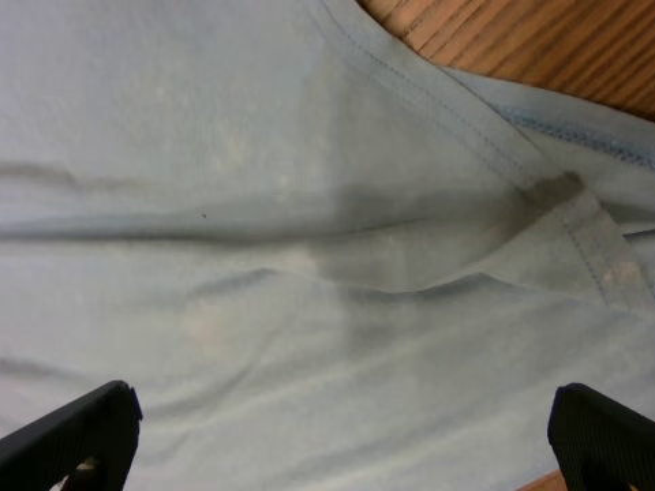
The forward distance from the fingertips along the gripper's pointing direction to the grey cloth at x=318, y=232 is 4.2 inches.
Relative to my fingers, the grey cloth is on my left.
